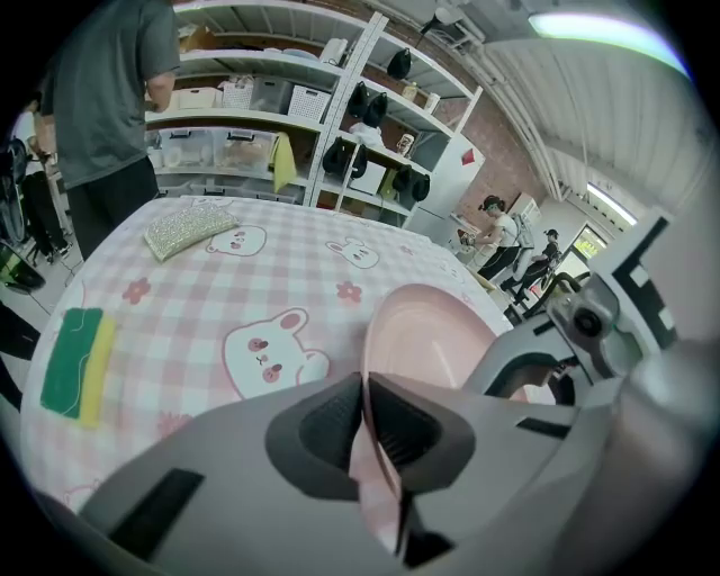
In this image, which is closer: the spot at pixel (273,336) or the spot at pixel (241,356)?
the spot at pixel (241,356)
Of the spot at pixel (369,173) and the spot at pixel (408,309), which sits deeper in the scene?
the spot at pixel (369,173)
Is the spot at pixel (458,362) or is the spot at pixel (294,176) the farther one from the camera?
the spot at pixel (294,176)
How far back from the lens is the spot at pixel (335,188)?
1237 mm
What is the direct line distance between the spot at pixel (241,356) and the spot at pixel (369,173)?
1515 mm
